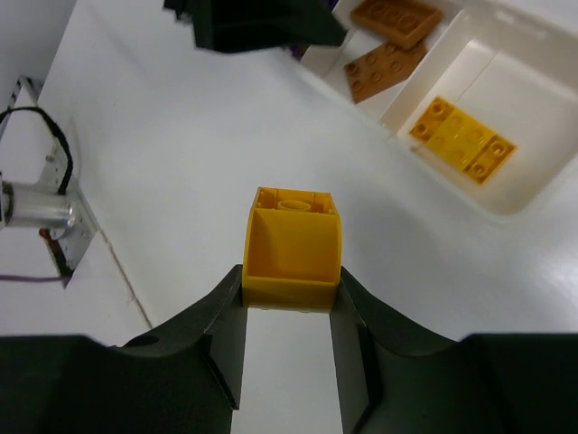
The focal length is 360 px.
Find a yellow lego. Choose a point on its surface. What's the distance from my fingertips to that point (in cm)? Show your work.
Where the fingertips would meet: at (288, 273), depth ≈ 14.9 cm
Yellow lego: at (293, 245), depth ≈ 11.8 cm
Ahead = object depth - fingertip depth = 11.8 - 14.9 = -3.1 cm
Right of the fingertips ≈ 0.2 cm
Down from the fingertips ≈ -1.4 cm
Distance = sqrt(ahead^2 + right^2 + down^2) = sqrt((-3.1)^2 + 0.2^2 + (-1.4)^2) = 3.4 cm
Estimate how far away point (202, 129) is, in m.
0.40
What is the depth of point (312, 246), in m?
0.12
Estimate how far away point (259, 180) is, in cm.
35.1
